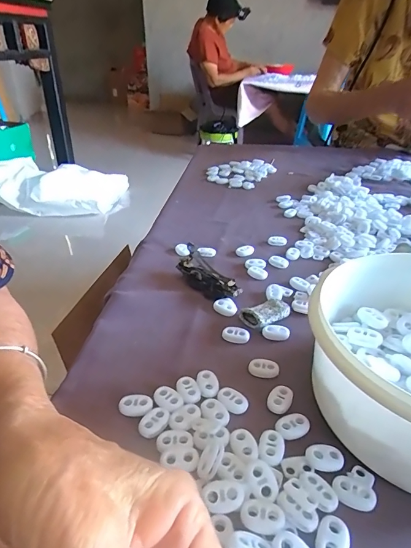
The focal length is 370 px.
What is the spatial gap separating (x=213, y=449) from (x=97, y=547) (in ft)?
0.37

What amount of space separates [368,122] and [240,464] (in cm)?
79.7

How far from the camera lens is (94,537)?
0.12m

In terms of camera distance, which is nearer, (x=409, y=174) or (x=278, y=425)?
(x=278, y=425)

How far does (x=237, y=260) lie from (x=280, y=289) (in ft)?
0.24

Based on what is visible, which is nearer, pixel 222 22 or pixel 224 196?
pixel 224 196

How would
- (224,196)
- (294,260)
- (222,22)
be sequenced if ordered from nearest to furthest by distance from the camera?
(294,260) → (224,196) → (222,22)

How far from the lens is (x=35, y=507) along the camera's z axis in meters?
0.12

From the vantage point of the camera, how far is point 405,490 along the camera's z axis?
0.664ft

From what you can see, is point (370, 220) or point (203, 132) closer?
point (370, 220)

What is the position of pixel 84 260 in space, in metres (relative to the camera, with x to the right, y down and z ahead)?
(-0.546, -0.060, 1.696)

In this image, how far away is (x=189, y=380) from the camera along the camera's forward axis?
10.63 inches

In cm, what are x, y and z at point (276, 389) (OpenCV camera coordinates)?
(5.0, 8.2, 26.4)

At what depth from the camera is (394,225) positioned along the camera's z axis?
468 mm

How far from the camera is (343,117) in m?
0.74

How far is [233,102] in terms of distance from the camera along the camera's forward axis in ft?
7.84

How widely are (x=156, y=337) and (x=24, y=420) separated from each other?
0.547 feet

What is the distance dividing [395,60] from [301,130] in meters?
1.92

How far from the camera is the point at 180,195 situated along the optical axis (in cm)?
60.9

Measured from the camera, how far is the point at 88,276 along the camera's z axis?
5.543 feet

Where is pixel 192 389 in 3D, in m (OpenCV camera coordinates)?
(-0.009, 0.081, 0.263)

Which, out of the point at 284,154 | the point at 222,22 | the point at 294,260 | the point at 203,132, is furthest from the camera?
the point at 203,132

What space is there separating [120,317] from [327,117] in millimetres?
665
